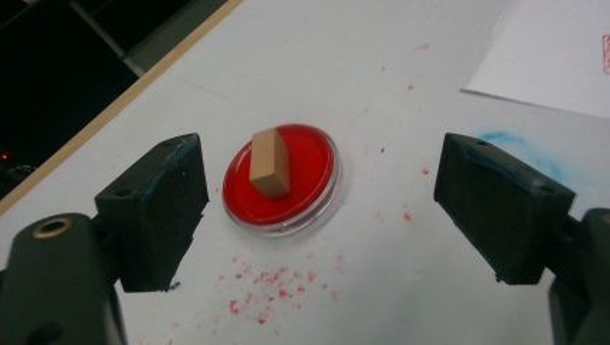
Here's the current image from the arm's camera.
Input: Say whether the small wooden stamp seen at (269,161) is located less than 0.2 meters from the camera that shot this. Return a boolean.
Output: True
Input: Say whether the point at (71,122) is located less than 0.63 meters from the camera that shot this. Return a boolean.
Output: False
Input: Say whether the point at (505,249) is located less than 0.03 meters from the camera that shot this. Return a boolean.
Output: False
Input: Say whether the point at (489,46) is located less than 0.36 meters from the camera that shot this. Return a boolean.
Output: True
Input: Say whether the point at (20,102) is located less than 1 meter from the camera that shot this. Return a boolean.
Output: False
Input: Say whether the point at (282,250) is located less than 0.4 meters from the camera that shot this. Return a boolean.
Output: True
